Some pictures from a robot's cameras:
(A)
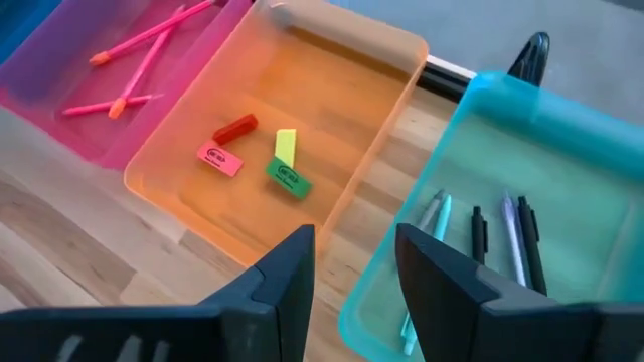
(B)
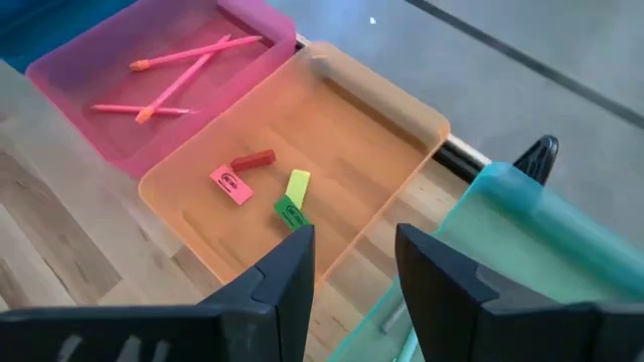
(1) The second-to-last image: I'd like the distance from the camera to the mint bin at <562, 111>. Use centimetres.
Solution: approximately 28.4 cm
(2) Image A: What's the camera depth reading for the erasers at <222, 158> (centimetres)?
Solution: approximately 35.0 cm
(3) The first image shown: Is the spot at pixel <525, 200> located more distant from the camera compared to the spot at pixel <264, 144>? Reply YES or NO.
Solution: NO
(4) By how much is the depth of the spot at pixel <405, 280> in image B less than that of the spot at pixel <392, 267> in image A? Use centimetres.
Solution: 20.8 cm
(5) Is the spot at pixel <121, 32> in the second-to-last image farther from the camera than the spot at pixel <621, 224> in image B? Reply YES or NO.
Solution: NO
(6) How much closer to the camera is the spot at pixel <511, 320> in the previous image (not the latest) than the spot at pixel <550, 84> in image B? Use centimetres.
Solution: 150.3 cm
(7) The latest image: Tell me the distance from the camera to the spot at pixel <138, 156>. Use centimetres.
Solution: approximately 31.0 cm
